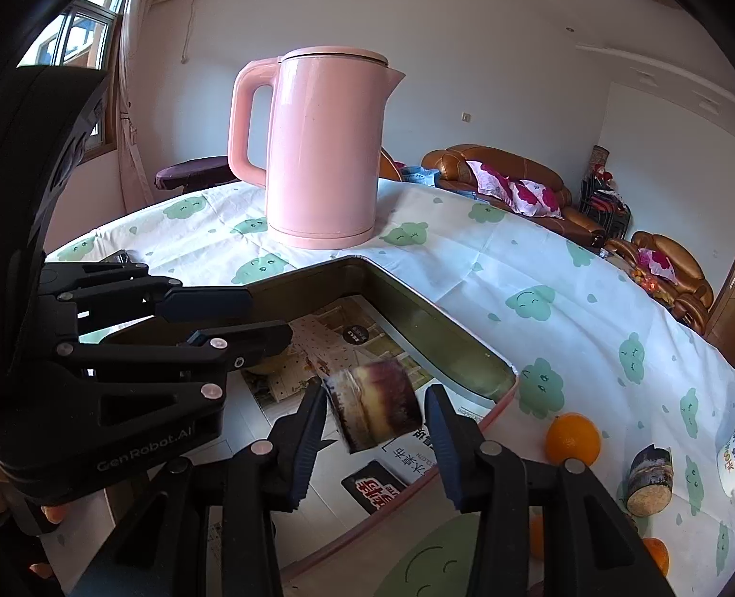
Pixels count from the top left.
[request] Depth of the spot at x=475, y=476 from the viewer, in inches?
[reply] 2.5
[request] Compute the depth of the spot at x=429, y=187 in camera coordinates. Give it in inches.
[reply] 15.8
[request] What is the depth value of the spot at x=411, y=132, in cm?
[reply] 228.5
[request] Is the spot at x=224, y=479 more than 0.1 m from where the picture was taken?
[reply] no
